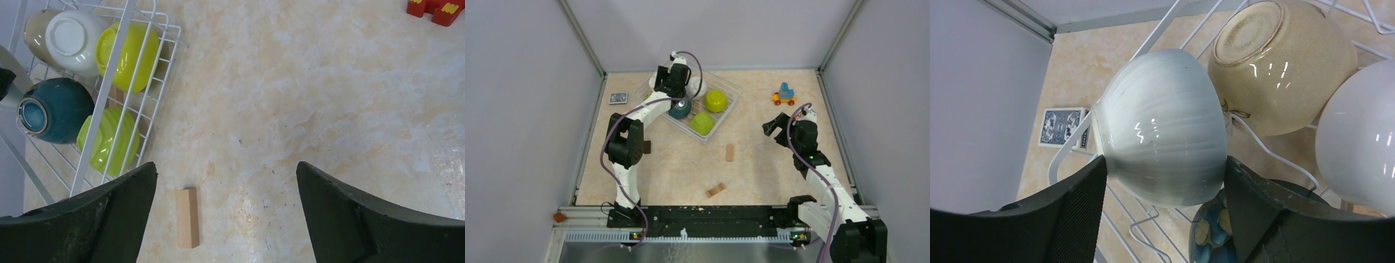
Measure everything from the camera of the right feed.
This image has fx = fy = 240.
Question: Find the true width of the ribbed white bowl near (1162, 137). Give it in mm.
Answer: Roughly 76 mm.

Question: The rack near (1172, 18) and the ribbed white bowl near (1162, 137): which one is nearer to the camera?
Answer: The ribbed white bowl.

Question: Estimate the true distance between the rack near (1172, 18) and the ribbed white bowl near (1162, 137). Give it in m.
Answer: Roughly 0.131 m.

